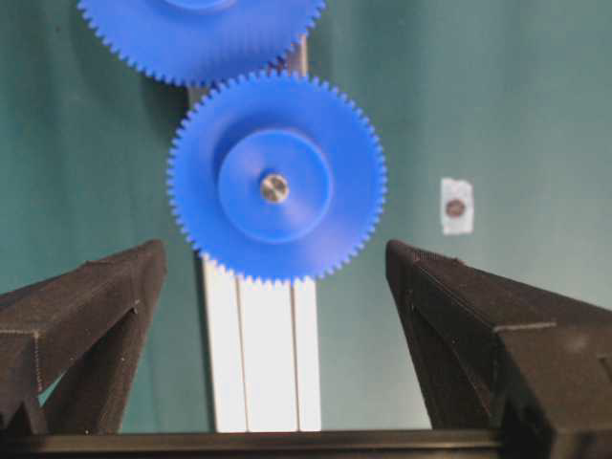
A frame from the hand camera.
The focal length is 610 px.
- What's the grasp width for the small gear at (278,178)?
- 10.0cm.
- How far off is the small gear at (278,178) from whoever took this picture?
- 26.4cm.
